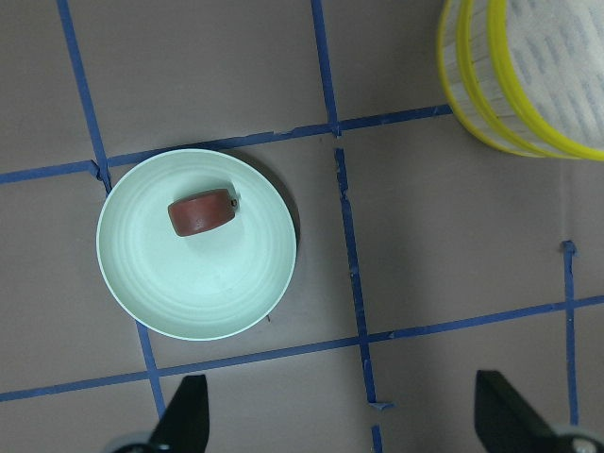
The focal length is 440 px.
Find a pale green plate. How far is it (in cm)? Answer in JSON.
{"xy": [206, 285], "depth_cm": 47.5}
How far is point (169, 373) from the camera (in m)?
0.50
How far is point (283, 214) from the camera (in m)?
0.45
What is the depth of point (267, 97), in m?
0.44
